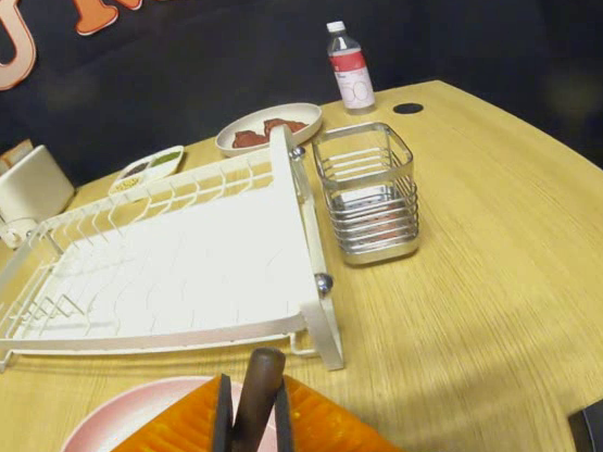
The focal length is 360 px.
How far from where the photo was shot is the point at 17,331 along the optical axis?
1.031 ft

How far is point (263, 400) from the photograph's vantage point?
0.115 metres

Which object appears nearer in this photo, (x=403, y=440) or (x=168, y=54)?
(x=403, y=440)

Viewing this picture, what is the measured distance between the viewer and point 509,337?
200 millimetres

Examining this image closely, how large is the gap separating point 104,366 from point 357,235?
252 mm

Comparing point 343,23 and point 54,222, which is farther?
point 343,23

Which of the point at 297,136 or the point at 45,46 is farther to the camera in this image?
the point at 45,46

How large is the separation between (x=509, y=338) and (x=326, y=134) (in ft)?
0.806

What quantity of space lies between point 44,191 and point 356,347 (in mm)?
679

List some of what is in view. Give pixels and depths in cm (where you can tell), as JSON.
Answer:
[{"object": "bottle", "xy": [350, 67], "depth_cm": 51.7}, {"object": "pink plate", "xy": [136, 424]}, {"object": "white toaster", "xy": [22, 191], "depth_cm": 51.2}, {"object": "white dish rack", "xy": [152, 265], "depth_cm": 36.2}, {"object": "wire basket", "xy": [367, 190]}]

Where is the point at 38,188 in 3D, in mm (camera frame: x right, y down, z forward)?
(-513, -91, 562)

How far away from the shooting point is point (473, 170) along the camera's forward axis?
35.8 cm

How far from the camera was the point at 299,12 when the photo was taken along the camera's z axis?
597 millimetres

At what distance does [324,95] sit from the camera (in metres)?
0.714

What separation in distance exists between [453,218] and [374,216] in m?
0.093

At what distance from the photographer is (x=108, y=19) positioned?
0.562m

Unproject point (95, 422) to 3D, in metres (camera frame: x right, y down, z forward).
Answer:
(-0.135, 0.155, 0.177)

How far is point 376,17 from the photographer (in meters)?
0.605
